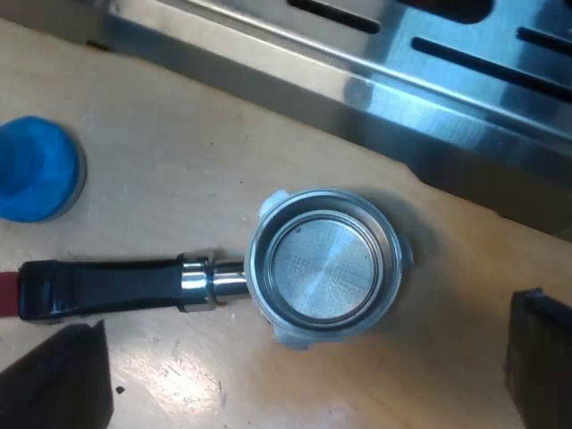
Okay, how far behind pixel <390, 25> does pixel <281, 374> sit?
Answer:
Pixel <281, 374> is farther by 0.045 m.
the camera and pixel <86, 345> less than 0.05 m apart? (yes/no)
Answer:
no
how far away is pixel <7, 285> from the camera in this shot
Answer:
Approximately 0.240 m.
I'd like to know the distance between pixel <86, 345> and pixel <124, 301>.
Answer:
Roughly 0.139 m.
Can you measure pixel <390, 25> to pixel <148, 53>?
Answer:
About 0.105 m apart.
